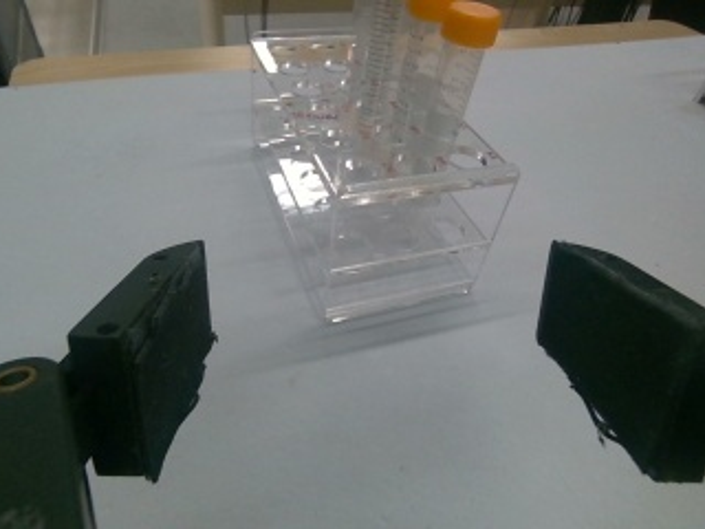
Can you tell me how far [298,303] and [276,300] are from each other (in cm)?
1.1

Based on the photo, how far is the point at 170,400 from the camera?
0.076m

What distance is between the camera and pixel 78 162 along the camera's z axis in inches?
11.38

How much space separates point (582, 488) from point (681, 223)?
206 millimetres

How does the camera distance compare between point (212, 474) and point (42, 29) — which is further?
point (42, 29)

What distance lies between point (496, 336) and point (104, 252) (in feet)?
0.654

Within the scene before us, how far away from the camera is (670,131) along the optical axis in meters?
0.397

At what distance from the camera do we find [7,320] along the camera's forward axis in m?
0.203

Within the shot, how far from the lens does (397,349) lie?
0.217 metres

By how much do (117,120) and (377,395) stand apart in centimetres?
26.7

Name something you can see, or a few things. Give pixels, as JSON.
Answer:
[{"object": "clear plastic rack", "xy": [388, 208]}]

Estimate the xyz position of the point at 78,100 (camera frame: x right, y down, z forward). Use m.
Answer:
(-0.203, -0.121, 0.340)

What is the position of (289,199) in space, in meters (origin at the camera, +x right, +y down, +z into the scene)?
(-0.037, -0.039, 0.283)

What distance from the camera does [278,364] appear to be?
8.03 inches

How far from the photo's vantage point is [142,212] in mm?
263

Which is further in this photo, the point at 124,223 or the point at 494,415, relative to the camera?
the point at 124,223

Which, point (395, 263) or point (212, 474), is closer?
point (212, 474)

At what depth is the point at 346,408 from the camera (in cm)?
19.4
